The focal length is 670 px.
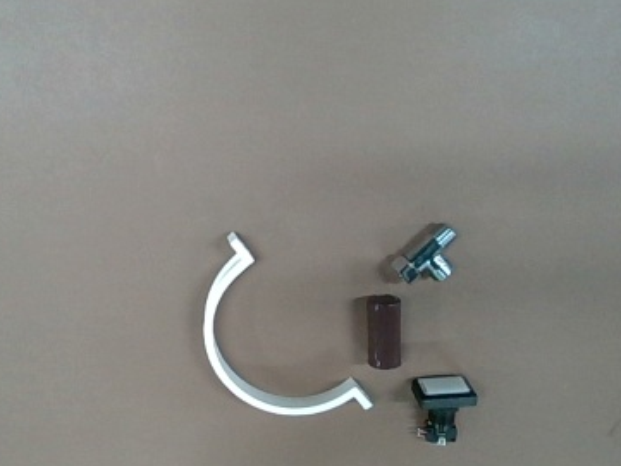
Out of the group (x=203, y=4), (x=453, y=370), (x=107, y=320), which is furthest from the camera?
(x=453, y=370)

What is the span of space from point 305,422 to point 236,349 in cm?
9.8

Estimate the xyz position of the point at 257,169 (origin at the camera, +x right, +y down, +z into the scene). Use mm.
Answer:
(-47, -54, 575)

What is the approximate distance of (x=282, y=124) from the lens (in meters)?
0.570

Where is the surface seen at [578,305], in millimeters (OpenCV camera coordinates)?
(242, 67, 637)

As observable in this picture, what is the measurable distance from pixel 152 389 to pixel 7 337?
14.0cm

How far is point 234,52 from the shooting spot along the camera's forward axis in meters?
0.554

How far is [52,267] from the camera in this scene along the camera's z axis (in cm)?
56.7

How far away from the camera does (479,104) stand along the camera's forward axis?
0.589 m

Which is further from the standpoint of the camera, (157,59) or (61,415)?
(61,415)

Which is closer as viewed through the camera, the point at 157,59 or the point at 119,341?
the point at 157,59

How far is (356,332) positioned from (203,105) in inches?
9.61

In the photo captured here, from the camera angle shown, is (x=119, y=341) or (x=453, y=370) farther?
(x=453, y=370)

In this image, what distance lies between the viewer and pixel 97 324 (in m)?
0.583

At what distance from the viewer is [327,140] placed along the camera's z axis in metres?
0.578

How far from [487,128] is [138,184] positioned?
302 millimetres

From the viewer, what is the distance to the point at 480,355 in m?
0.635

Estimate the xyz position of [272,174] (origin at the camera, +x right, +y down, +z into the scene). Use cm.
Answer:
(-3.4, -5.0, 57.7)

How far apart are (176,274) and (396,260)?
19.4cm

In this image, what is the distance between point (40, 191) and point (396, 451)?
1.341ft

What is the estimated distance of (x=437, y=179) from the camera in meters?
0.597

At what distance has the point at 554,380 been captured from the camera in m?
0.649

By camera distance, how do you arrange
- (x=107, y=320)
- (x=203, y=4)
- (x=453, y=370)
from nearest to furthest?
(x=203, y=4)
(x=107, y=320)
(x=453, y=370)
